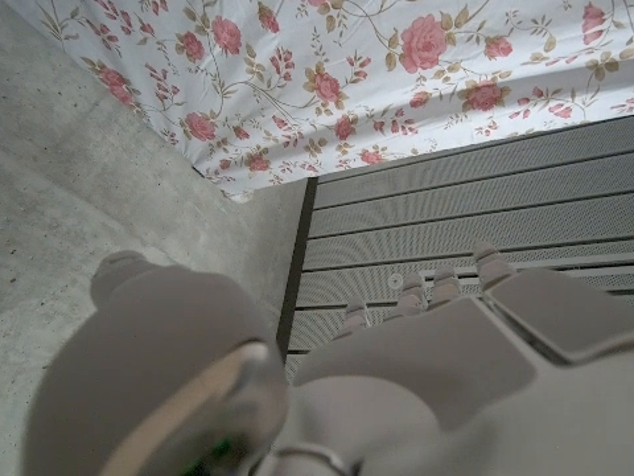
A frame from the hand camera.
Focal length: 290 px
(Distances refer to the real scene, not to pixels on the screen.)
est. distance the spot at [633, 269] to the spot at [552, 60]: 964 millimetres.
the spot at [27, 200]/the spot at [591, 150] closer to camera: The spot at [27, 200].
nearer of the spot at [552, 60] and the spot at [275, 140]: The spot at [552, 60].
the spot at [498, 161] depth estimate: 1425 millimetres.
camera range to the spot at [229, 250]: 1282 millimetres.
the spot at [633, 269] z-depth: 959 millimetres.
